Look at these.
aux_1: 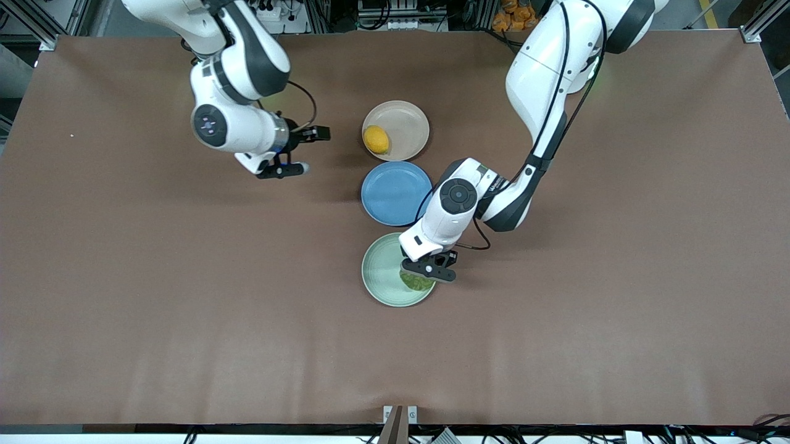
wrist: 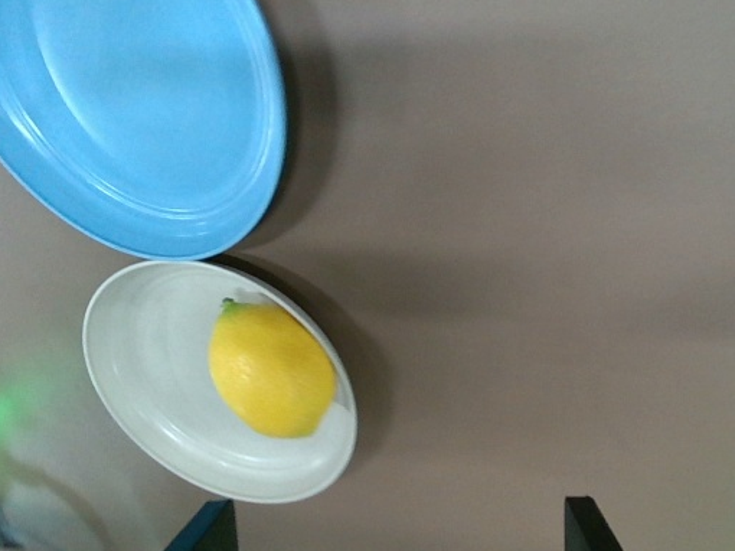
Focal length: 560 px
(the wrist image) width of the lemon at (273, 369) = 8.5 cm.
